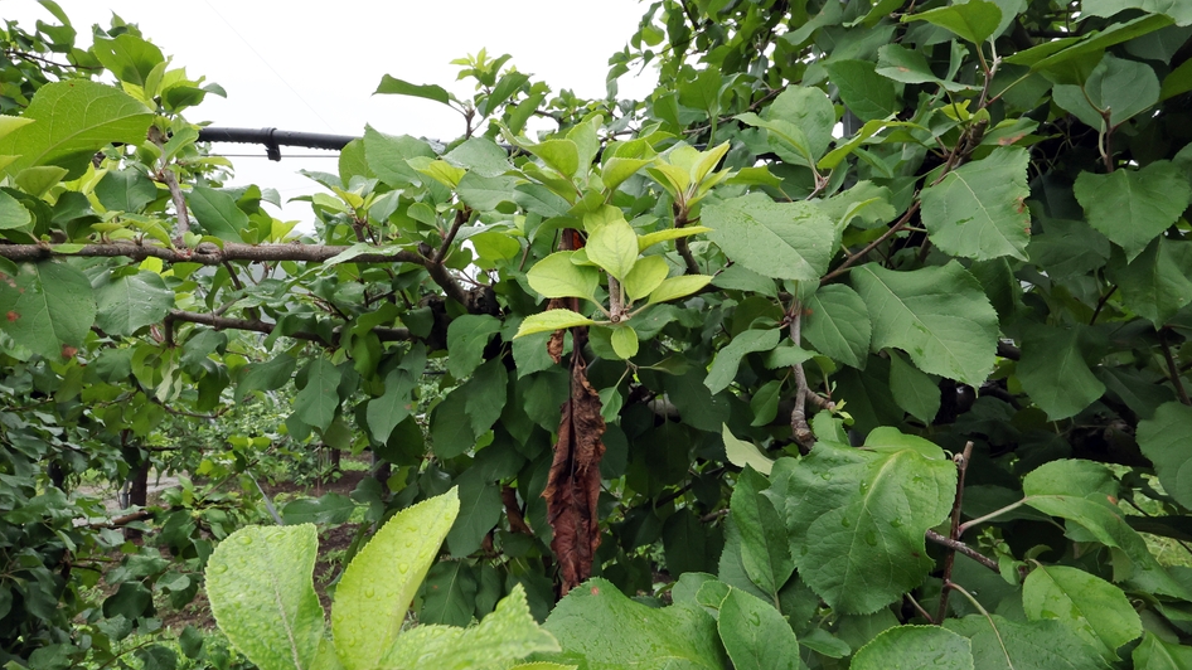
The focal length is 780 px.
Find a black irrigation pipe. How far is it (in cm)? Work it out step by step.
Location: (275, 139)
Edges: (198, 135), (359, 137)
Size in pixels = sqrt((359 - 198)^2 + (137 - 135)^2) = 161 px
True size: about 27.6 cm
Depth = focal length * true size / size in pixels = 780 * 27.6 / 161 = 133.7 cm
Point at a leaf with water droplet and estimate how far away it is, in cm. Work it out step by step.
Location: (382, 584)
Edges: (343, 661), (450, 489)
Size in pixels = sqrt((450 - 343)^2 + (661 - 489)^2) = 203 px
True size: about 6.1 cm
Depth = focal length * true size / size in pixels = 780 * 6.1 / 203 = 23.4 cm
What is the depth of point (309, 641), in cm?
23.6
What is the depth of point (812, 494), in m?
0.294
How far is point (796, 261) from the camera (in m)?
0.325
